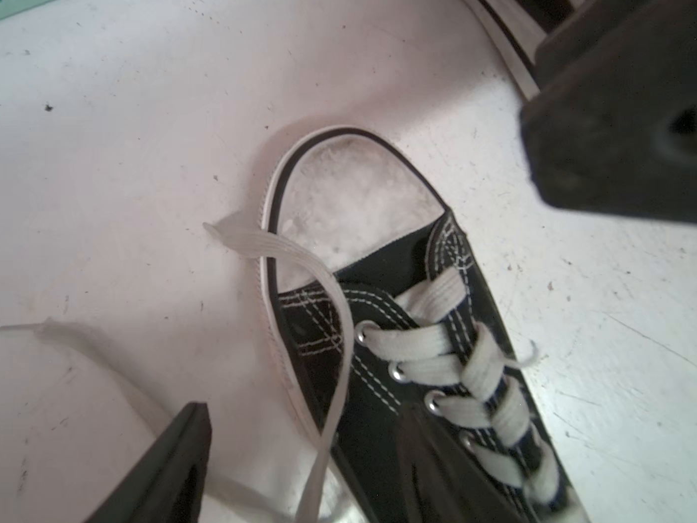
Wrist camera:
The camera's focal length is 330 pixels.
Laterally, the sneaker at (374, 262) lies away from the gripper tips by 2.6 centimetres right.
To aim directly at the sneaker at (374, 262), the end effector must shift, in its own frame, up.
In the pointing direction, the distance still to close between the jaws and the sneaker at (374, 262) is 3.9 centimetres.
